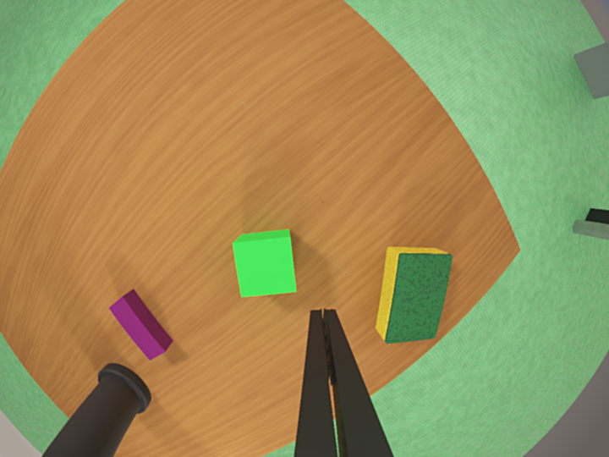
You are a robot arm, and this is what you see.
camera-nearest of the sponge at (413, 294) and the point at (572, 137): The sponge at (413, 294).
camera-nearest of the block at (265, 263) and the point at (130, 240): The block at (265, 263).
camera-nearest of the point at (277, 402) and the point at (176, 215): The point at (176, 215).
